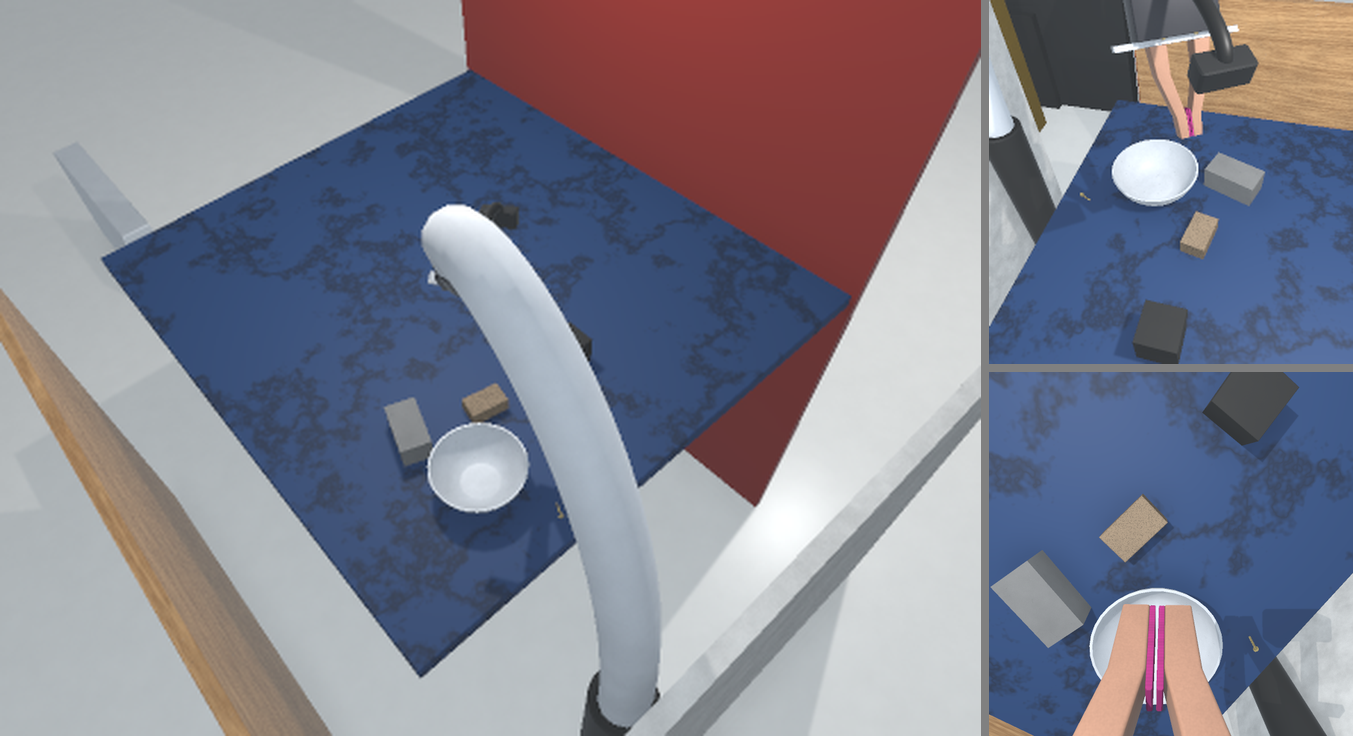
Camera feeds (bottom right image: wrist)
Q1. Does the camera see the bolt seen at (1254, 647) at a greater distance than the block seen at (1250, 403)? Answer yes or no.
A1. Yes

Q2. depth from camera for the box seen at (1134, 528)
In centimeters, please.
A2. Somewhere near 31.4 cm.

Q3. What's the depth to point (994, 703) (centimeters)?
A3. Estimated at 39.8 cm.

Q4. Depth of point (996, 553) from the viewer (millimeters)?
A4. Somewhere near 342 mm.

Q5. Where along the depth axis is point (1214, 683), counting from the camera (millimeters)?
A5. 407 mm, roughly.

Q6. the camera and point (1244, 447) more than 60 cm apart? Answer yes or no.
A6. No

